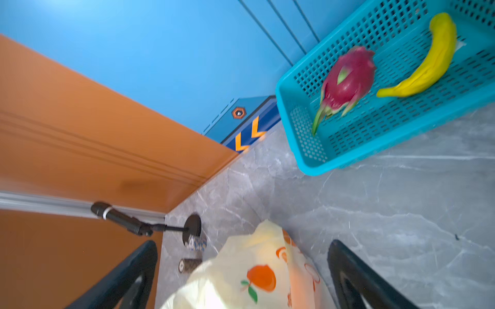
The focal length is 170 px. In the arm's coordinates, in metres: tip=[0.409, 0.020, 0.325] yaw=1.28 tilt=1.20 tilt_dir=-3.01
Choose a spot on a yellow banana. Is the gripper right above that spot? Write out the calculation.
Yellow banana: at (434, 67)
Where the gripper would land: (377, 257)
Error right in the picture ≈ 0.173 m
Error up in the picture ≈ 0.247 m
Picture right, in the arm's axes = (cos(yaw), sin(yaw)) = (cos(1.28), sin(1.28)) = (0.287, 0.958)
Picture up, in the arm's axes = (-sin(yaw), cos(yaw)) = (-0.958, 0.287)
Move = error right · picture right + error up · picture up = 0.173 · (0.287, 0.958) + 0.247 · (-0.958, 0.287) = (-0.187, 0.237) m
Target = tip + move = (0.409, 0.020) + (-0.187, 0.237) = (0.222, 0.257) m
Length of the move = √((-0.187)² + 0.237²) = 0.302 m
Lined up (within 0.02 m)? 0.302 ≥ 0.02, so no
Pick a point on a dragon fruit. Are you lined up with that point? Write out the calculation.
Dragon fruit: at (348, 83)
Where the gripper would land: (377, 257)
Error right in the picture ≈ 0.064 m (as if seen from straight overhead; perspective puts the point's pixel left of the landing spot)
Error up in the picture ≈ 0.274 m
Picture right, in the arm's axes = (cos(yaw), sin(yaw)) = (cos(1.28), sin(1.28)) = (0.287, 0.958)
Picture up, in the arm's axes = (-sin(yaw), cos(yaw)) = (-0.958, 0.287)
Move = error right · picture right + error up · picture up = 0.064 · (0.287, 0.958) + 0.274 · (-0.958, 0.287) = (-0.244, 0.140) m
Target = tip + move = (0.409, 0.020) + (-0.244, 0.140) = (0.165, 0.160) m
Length of the move = √((-0.244)² + 0.140²) = 0.281 m
Lined up (within 0.02 m)? 0.281 ≥ 0.02, so no
